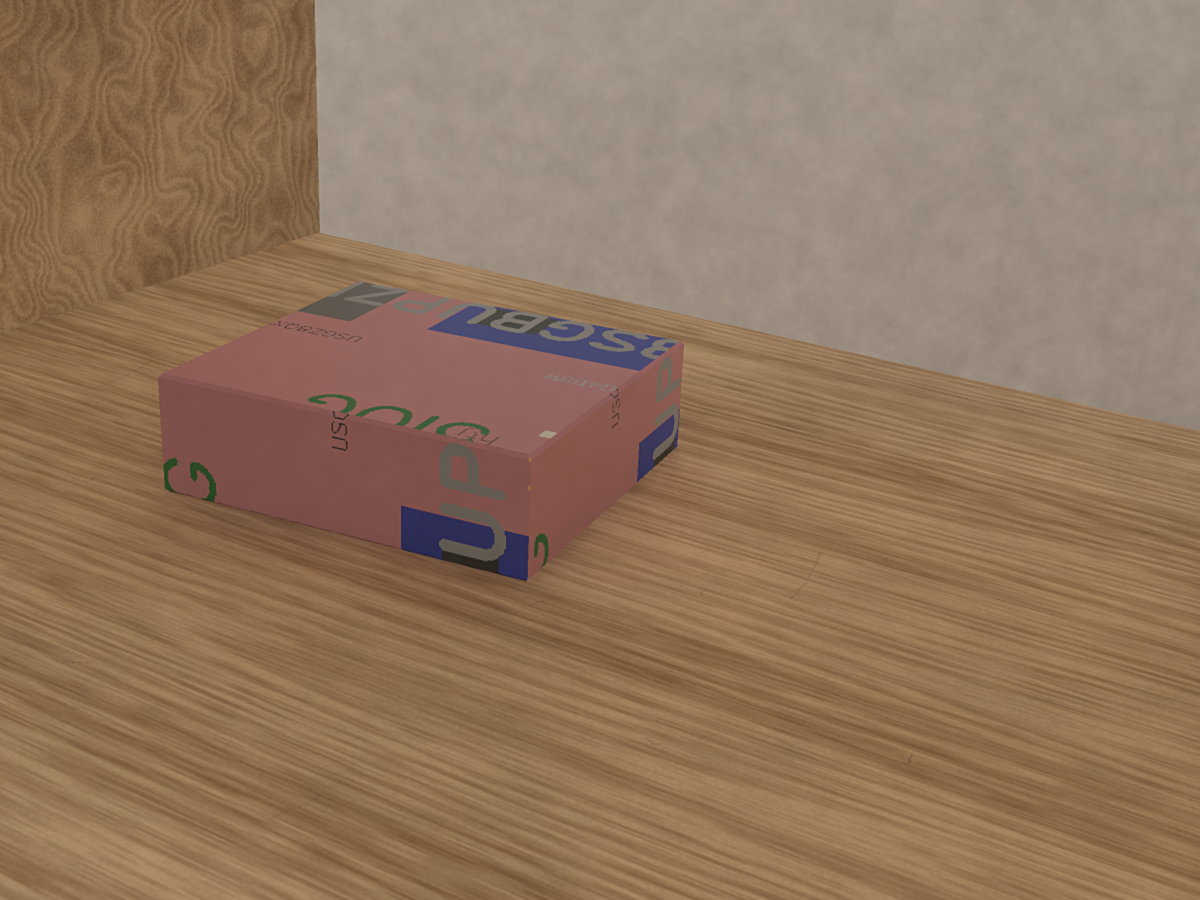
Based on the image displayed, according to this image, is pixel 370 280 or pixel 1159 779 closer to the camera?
pixel 1159 779

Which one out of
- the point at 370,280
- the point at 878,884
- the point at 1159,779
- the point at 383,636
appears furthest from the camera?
the point at 370,280

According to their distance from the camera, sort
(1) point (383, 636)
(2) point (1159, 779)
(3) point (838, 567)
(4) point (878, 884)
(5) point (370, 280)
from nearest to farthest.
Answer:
1. (4) point (878, 884)
2. (2) point (1159, 779)
3. (1) point (383, 636)
4. (3) point (838, 567)
5. (5) point (370, 280)

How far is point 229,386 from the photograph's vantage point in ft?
1.119

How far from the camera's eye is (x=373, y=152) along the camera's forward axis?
3051 mm

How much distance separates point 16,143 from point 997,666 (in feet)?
0.941

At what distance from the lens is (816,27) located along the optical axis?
294.4 centimetres

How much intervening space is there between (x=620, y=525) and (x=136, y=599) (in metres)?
0.100

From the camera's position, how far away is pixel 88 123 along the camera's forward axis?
45.4cm

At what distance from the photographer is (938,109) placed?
2994 millimetres

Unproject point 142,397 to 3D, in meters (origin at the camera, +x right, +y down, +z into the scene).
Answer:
(-0.112, -0.013, 0.407)

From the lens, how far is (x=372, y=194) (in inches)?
121.32

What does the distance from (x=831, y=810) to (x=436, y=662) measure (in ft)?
0.252

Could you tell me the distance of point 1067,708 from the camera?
0.290m

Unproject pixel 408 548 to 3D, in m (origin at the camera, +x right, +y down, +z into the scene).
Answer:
(-0.038, 0.020, 0.334)

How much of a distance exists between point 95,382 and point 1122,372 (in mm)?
2986

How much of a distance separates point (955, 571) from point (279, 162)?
27.9 cm

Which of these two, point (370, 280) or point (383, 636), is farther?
point (370, 280)

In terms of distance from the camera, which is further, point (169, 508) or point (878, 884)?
point (169, 508)

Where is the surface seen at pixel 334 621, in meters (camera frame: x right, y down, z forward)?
(-0.049, 0.032, 0.308)

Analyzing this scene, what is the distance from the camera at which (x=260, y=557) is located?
1.084 ft

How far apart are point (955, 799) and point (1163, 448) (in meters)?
0.172

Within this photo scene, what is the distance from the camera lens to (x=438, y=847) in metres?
0.246
